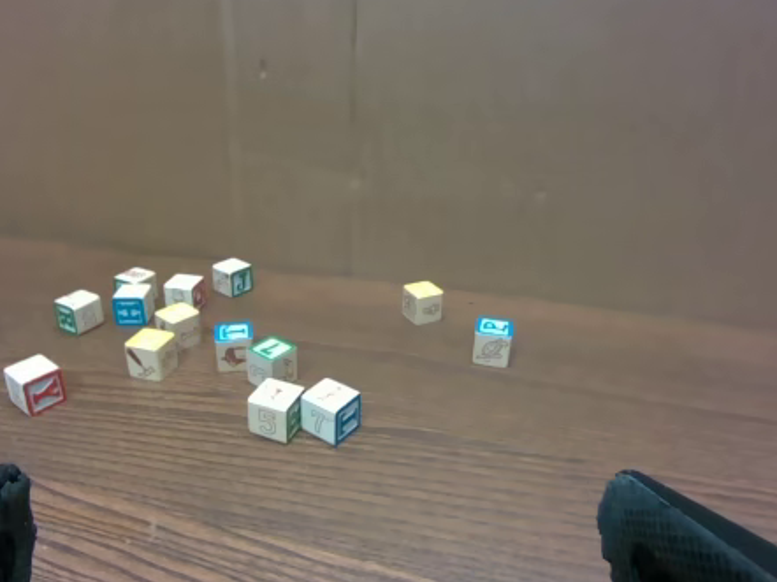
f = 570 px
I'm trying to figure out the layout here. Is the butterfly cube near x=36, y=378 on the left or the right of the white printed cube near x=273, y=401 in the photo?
left
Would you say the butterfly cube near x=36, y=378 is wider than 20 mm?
yes
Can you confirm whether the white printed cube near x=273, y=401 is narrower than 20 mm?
no
